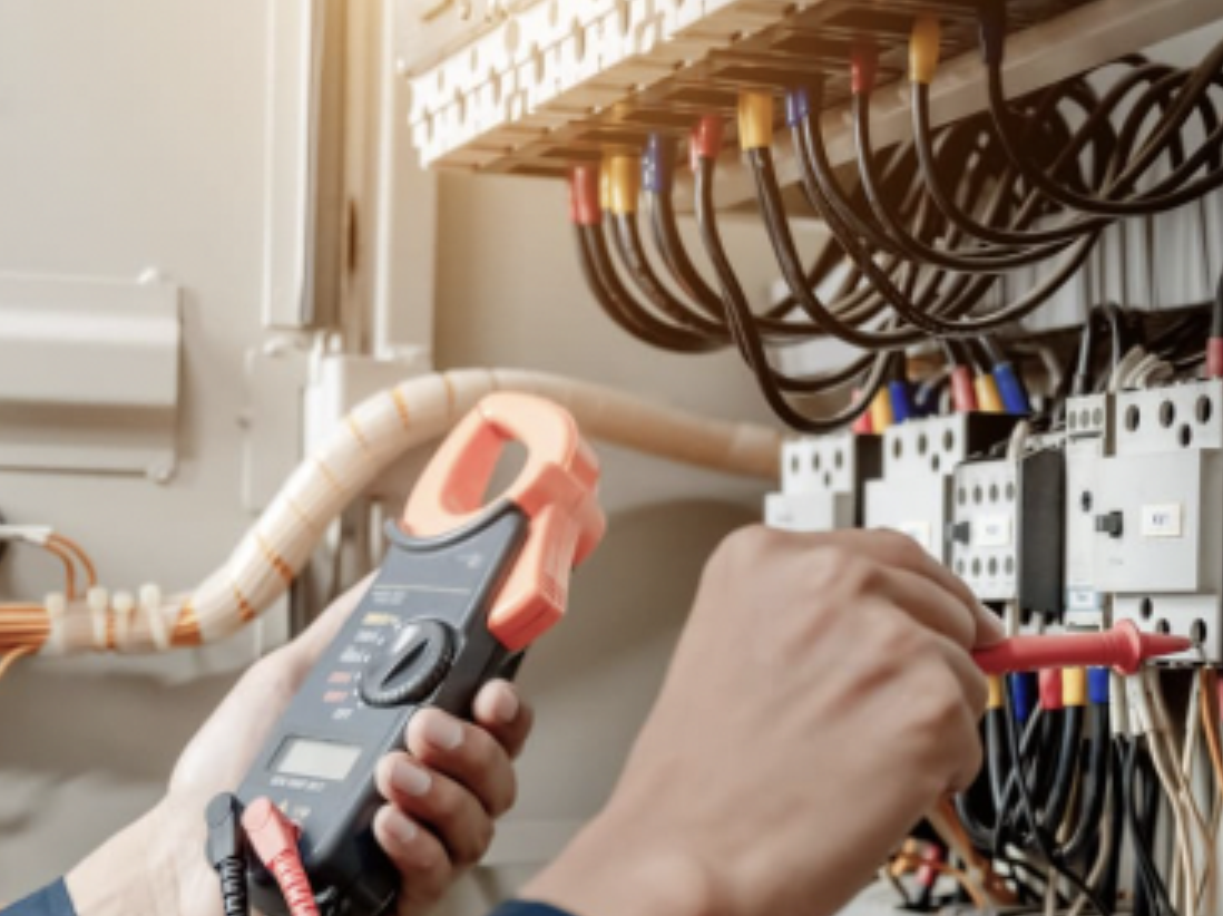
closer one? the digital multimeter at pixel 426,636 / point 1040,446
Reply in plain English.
The digital multimeter at pixel 426,636 is in front.
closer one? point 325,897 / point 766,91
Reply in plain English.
Point 325,897 is in front.
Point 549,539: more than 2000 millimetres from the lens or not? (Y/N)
N.
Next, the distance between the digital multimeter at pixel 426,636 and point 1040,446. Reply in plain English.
Straight line: 313 millimetres.
